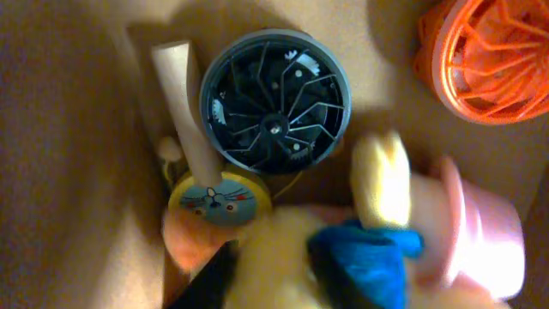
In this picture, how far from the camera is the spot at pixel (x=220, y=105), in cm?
It's about 10.5 cm away.

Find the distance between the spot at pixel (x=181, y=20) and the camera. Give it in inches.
Around 4.1 in.

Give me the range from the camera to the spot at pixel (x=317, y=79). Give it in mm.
Estimated at 99 mm.

